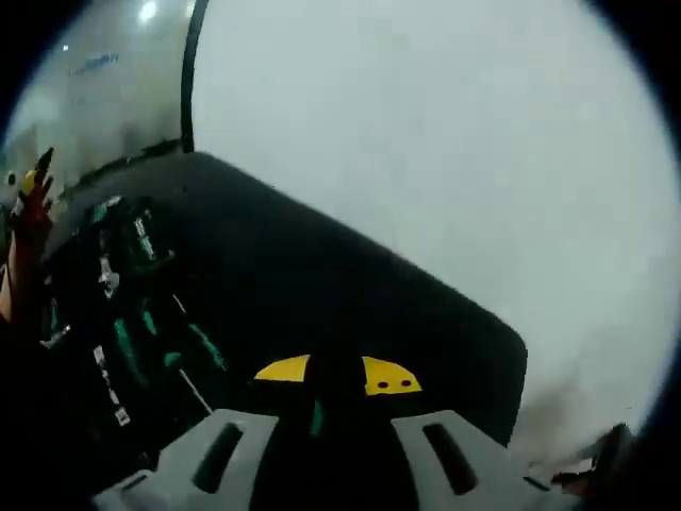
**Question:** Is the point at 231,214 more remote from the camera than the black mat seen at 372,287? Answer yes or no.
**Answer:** yes

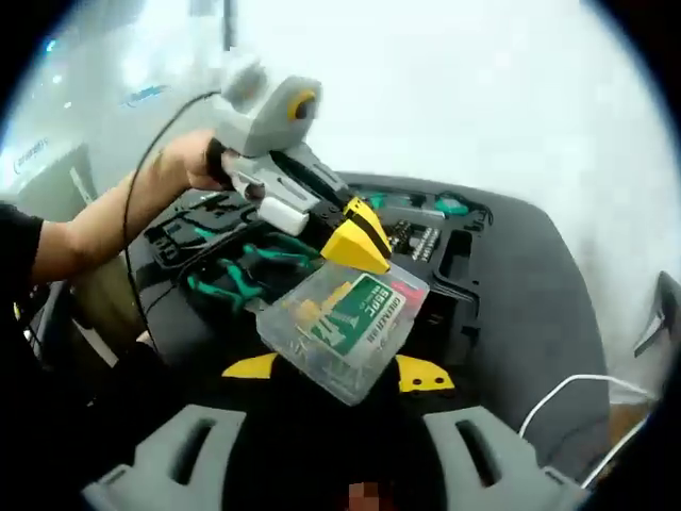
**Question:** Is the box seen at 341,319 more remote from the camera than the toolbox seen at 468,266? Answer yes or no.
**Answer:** no

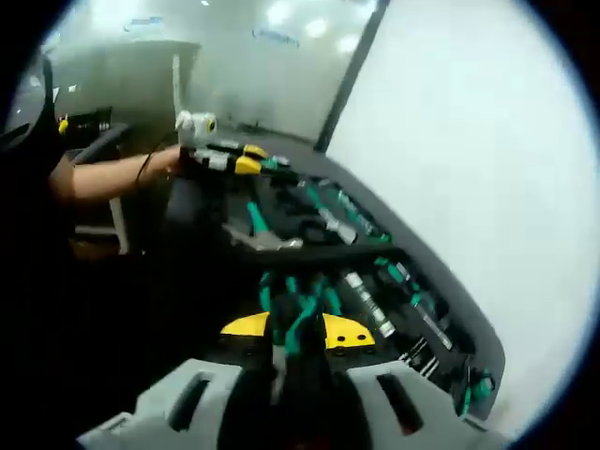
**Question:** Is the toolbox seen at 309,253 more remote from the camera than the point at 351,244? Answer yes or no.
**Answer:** no

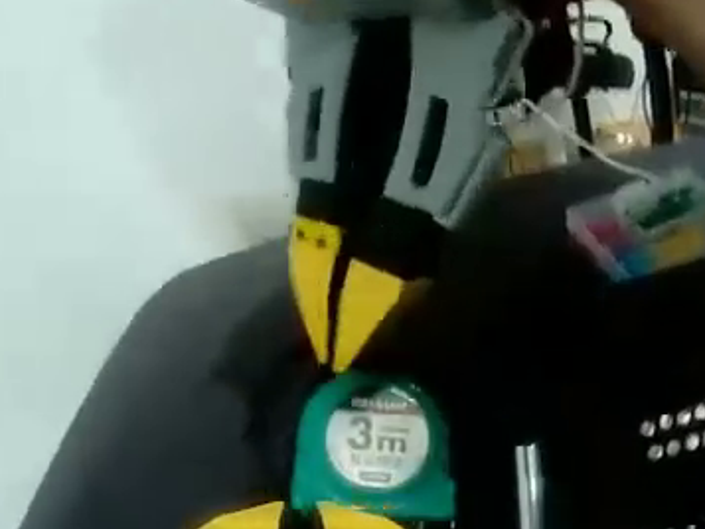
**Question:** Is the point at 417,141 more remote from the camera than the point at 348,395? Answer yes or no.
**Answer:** no

